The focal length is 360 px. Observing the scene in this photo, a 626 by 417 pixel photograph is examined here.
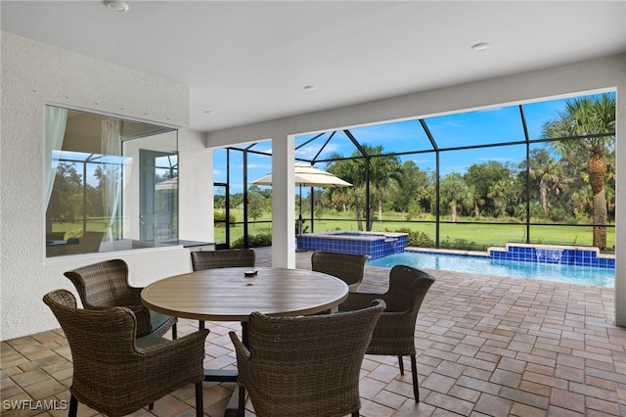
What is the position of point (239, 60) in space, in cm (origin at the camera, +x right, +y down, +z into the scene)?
(-82, -165, 398)

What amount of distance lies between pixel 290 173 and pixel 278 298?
15.1ft

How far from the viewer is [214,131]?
26.1ft

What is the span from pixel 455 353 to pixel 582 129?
316 inches

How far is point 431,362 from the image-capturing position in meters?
2.83

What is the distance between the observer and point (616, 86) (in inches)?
148

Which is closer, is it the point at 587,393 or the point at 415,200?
the point at 587,393

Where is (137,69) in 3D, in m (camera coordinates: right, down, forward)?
(-2.06, -1.64, 4.20)

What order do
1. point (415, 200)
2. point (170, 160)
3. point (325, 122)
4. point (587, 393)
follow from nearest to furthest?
point (587, 393)
point (170, 160)
point (325, 122)
point (415, 200)

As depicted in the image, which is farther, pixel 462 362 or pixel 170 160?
pixel 170 160

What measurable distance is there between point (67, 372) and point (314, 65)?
12.2ft

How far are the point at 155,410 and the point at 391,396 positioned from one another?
147cm

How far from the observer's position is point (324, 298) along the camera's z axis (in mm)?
2006

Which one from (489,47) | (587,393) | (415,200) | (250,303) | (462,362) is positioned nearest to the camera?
(250,303)

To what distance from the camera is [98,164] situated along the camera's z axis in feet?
13.5

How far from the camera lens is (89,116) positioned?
3953mm

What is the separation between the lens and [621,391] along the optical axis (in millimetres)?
2404

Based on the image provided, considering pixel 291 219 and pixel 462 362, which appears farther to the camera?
pixel 291 219

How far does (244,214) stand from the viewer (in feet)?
31.8

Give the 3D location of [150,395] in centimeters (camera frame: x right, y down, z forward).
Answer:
(-72, 83, 159)

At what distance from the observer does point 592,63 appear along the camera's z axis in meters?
3.88

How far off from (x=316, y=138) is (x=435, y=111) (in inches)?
225

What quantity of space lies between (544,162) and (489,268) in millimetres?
5130
